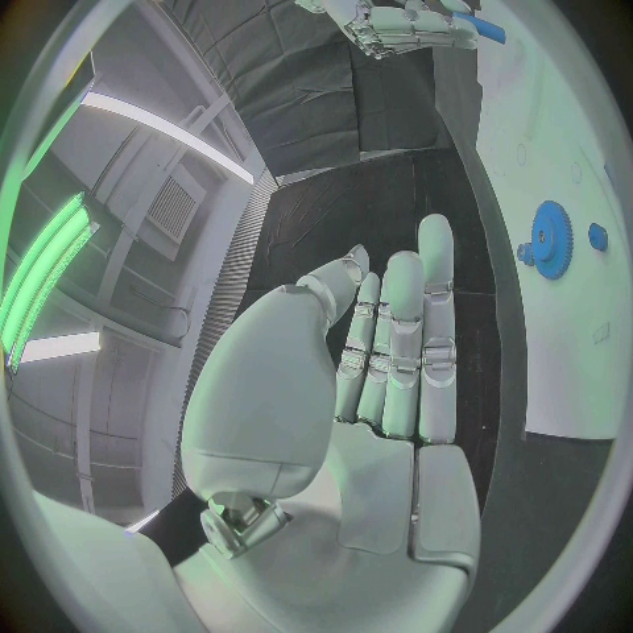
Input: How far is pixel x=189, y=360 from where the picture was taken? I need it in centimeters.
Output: 115.6 centimeters
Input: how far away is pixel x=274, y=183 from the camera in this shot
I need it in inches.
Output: 50.3 inches
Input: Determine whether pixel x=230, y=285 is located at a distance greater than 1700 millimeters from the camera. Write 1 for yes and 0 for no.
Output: 0
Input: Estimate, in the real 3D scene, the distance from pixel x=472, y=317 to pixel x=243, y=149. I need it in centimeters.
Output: 250.9 centimeters
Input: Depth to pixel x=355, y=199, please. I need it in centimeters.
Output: 82.4 centimeters
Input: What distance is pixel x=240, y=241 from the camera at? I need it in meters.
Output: 1.240 meters
